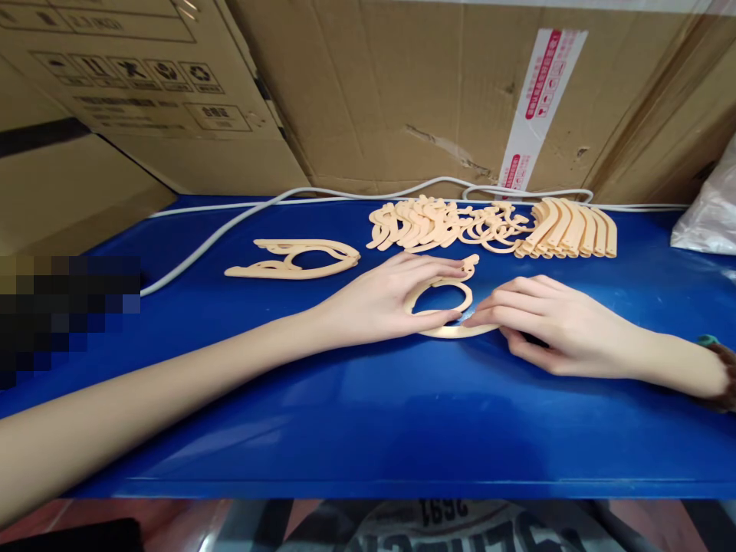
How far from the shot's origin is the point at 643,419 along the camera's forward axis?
127 mm

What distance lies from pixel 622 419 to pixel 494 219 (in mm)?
285

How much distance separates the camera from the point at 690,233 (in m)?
0.212

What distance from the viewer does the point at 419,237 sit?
294mm

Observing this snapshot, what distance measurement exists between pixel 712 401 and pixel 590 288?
0.449ft

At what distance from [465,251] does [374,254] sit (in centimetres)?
10.8

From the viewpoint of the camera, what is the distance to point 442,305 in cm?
23.5

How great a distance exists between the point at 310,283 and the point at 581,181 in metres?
0.409

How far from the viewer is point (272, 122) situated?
12.72 inches

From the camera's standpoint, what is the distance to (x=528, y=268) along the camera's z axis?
0.806 ft

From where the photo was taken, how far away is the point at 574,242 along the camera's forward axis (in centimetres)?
22.4

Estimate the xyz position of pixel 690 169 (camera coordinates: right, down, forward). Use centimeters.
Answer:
(41.4, -18.9, 21.3)

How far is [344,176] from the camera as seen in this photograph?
39.3 centimetres

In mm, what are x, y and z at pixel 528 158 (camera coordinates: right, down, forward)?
(209, -211, 282)

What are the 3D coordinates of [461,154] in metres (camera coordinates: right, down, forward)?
(0.121, -0.216, 0.306)

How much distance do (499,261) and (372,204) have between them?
0.722ft

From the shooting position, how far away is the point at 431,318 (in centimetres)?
20.0
